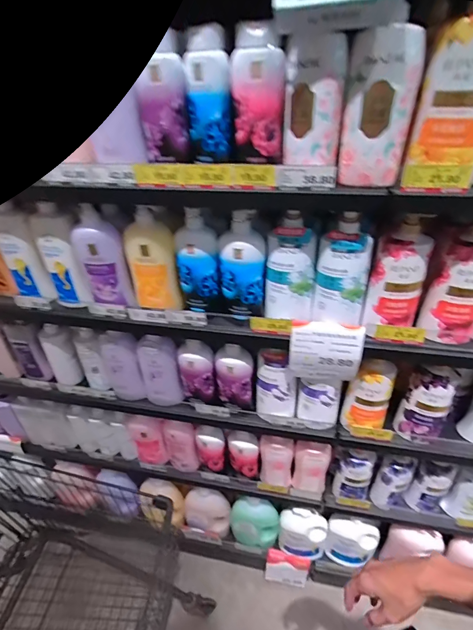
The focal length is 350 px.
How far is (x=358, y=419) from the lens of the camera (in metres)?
0.86

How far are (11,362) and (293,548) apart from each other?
1.12 m

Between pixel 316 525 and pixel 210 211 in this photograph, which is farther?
pixel 316 525

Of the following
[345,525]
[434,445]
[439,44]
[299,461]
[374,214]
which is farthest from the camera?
[345,525]

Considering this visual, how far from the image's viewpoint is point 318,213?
708 mm

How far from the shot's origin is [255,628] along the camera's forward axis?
1182 mm

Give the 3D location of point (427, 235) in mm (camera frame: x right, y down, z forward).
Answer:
(338, -141, 620)

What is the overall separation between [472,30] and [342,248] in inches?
13.09

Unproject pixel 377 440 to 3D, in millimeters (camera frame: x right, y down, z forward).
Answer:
(347, 310, 867)

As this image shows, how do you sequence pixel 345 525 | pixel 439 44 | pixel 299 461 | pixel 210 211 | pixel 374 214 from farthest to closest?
pixel 345 525 > pixel 299 461 > pixel 210 211 > pixel 374 214 > pixel 439 44

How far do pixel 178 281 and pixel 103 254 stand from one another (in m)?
0.17

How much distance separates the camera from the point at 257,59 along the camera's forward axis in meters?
0.50

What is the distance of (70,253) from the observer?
2.534 feet

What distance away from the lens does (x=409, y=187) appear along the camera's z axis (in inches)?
21.38

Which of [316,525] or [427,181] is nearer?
[427,181]

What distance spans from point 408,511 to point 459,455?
0.32 m

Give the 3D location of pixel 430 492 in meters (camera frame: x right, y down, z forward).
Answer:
(0.550, 0.504, 0.998)

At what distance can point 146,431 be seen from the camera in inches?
43.52

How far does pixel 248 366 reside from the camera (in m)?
0.85

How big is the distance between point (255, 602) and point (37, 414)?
1003mm

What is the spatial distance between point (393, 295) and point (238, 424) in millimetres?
539

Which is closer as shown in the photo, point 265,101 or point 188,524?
point 265,101

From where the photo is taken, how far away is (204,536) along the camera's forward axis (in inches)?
50.26
